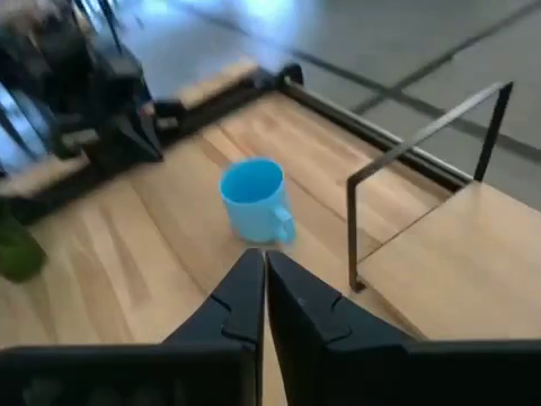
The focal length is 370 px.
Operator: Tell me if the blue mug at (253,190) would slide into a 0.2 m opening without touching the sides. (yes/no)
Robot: Yes
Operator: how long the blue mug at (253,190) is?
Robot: 0.114 m
